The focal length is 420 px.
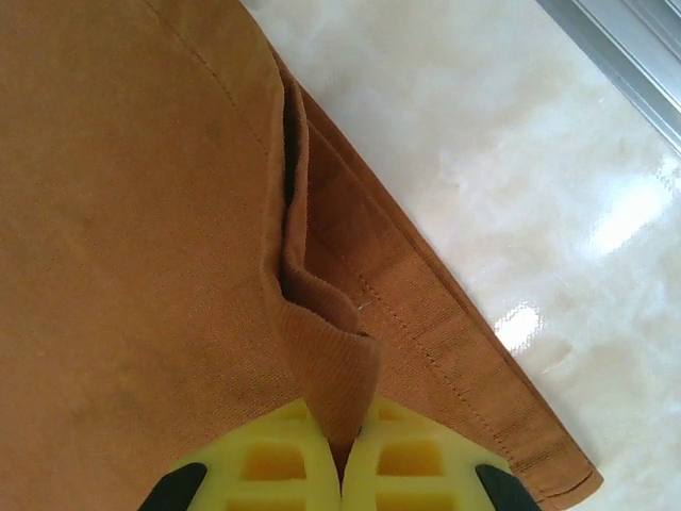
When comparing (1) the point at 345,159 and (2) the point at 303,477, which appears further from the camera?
(1) the point at 345,159

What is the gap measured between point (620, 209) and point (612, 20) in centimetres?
5.6

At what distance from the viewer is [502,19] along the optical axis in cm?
12.1

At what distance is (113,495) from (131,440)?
0.027 metres

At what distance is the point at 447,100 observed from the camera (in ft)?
0.413

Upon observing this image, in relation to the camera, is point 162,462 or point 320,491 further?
point 162,462

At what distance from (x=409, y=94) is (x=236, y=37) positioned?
0.176ft

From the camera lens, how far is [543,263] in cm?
13.4

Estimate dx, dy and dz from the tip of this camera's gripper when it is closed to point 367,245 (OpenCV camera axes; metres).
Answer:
(0.008, -0.040, 0.040)

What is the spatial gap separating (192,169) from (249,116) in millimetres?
25

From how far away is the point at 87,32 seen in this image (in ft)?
0.413

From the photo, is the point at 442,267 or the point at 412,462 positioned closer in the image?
the point at 412,462

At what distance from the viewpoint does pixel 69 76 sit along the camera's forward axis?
5.08 inches

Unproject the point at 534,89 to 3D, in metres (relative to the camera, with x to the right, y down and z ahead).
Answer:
(0.058, -0.051, 0.124)

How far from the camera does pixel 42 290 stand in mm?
145

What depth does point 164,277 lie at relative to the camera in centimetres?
14.1

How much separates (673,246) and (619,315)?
2.7 cm

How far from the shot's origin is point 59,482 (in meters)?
0.161

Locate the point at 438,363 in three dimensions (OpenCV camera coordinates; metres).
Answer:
(0.033, 0.034, 0.139)

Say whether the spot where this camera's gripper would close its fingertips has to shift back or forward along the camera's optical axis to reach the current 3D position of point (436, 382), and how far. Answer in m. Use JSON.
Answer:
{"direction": "forward", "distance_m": 0.047}

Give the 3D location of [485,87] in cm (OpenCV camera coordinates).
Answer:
(4.3, -5.2, 12.5)

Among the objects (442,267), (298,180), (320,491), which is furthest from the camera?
(442,267)

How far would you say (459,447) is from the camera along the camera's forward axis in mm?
68

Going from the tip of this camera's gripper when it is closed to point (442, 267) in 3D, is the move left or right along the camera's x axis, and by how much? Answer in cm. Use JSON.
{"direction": "right", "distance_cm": 3.2}

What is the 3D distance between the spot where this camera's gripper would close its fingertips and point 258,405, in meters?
0.064

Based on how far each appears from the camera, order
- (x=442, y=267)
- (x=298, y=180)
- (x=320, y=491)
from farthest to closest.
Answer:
(x=442, y=267) → (x=298, y=180) → (x=320, y=491)
